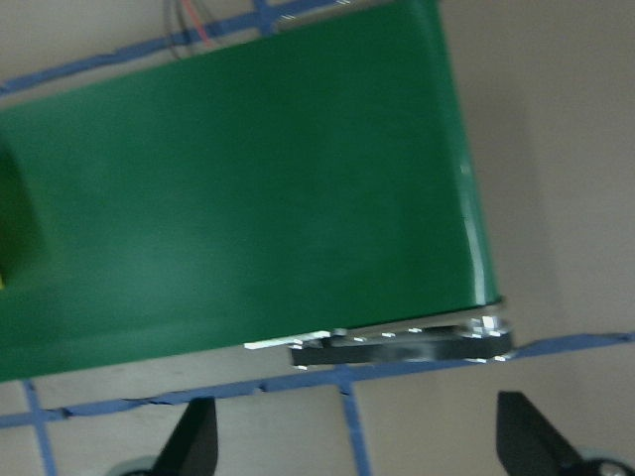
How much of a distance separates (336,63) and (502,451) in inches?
7.26

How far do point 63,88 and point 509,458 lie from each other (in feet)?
1.165

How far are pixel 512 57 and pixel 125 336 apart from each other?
28.3 centimetres

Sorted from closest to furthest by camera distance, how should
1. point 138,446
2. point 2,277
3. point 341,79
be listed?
1. point 341,79
2. point 2,277
3. point 138,446

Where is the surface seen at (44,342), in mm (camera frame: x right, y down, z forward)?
(-162, 62, 267)

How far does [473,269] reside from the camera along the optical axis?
0.748ft

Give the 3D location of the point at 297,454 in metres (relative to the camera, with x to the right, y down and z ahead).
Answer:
(-0.017, 0.155, 0.326)

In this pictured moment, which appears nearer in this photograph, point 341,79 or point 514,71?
point 341,79

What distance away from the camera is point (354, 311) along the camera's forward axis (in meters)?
0.237

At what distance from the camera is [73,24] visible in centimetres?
32.1

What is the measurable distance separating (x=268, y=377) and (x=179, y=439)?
0.211 m

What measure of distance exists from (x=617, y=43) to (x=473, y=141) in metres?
0.099

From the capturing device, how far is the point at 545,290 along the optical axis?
290mm

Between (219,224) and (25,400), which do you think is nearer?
(219,224)

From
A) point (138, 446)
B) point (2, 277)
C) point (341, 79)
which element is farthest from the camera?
point (138, 446)

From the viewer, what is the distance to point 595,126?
0.277 m

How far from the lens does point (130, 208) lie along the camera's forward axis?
0.255 metres

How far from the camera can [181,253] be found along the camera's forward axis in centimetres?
25.2

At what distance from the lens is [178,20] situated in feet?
1.015

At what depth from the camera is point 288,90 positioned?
0.236 meters

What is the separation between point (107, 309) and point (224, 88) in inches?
5.51

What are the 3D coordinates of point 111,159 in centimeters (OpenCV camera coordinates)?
(-11.6, -4.3, 25.3)

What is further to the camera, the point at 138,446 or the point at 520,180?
the point at 138,446
